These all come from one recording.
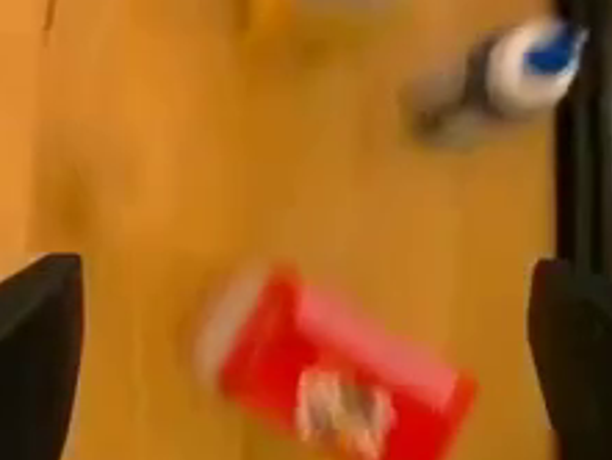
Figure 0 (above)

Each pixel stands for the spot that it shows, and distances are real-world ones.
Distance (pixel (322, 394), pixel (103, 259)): 14.5 cm
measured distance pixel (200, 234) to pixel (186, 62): 7.5 cm
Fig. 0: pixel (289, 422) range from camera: 26.7 cm
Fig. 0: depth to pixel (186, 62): 38.7 cm
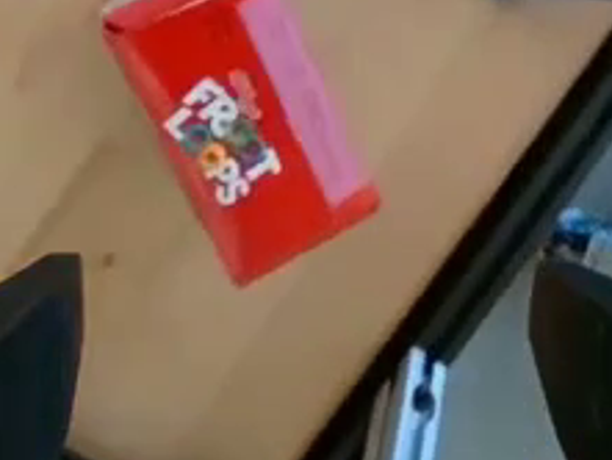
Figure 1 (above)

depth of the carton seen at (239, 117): 20.7 cm
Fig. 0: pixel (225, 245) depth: 38.9 cm
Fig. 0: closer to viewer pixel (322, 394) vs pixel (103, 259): pixel (322, 394)
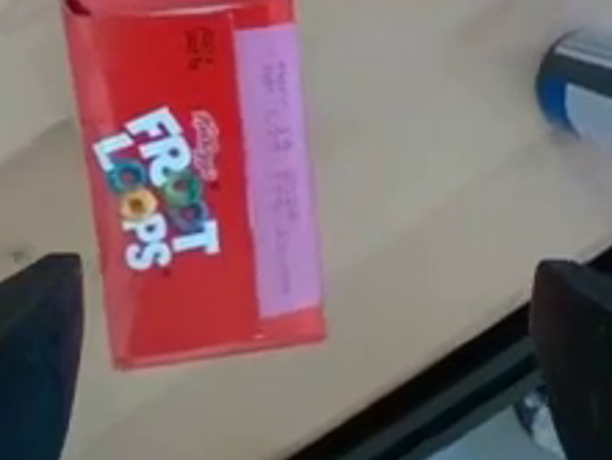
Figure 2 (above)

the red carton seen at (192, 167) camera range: 16.0 cm
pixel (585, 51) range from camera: 27.6 cm
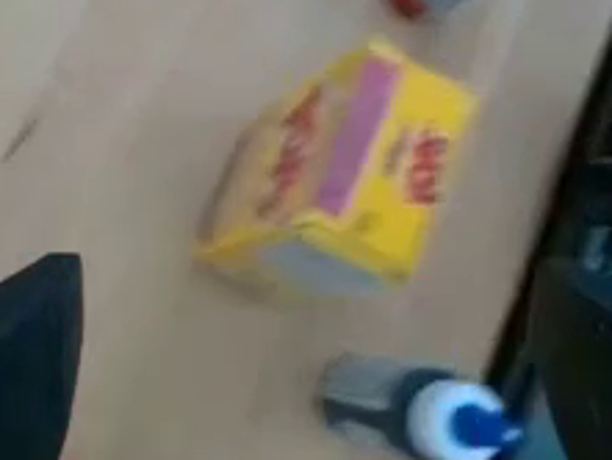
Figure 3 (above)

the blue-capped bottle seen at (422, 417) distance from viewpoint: 31.6 cm
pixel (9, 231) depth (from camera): 35.4 cm
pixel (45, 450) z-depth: 9.3 cm
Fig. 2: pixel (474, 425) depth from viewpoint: 33.1 cm
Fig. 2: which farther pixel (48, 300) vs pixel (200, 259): pixel (200, 259)
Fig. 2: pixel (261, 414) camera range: 32.0 cm
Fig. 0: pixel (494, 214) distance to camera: 42.0 cm
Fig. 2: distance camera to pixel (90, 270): 29.2 cm
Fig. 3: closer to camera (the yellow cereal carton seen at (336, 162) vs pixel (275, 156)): the yellow cereal carton seen at (336, 162)
